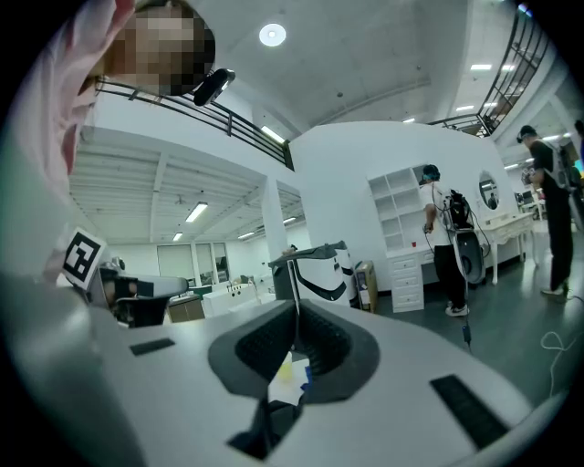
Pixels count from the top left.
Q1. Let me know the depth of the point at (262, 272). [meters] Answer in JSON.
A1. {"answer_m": 7.128}

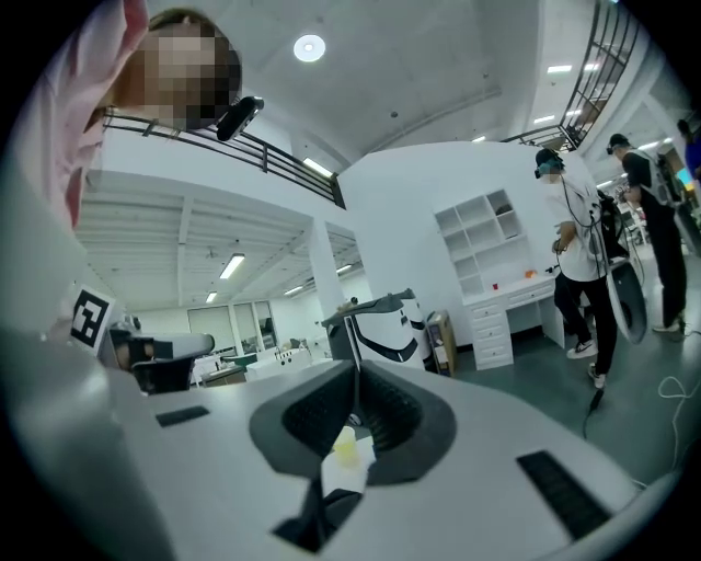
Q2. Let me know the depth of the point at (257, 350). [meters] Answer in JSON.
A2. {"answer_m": 5.861}

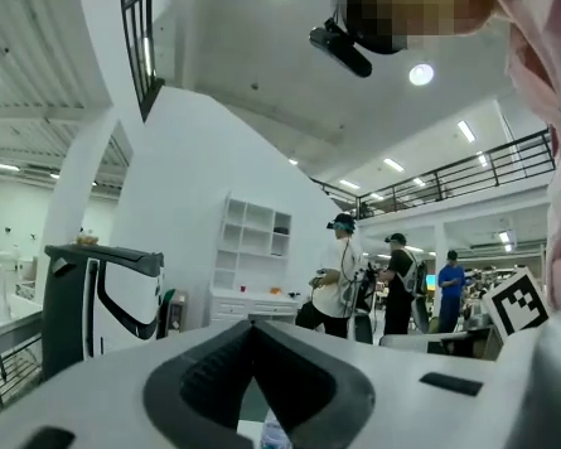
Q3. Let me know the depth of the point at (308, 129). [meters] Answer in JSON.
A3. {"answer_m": 6.538}

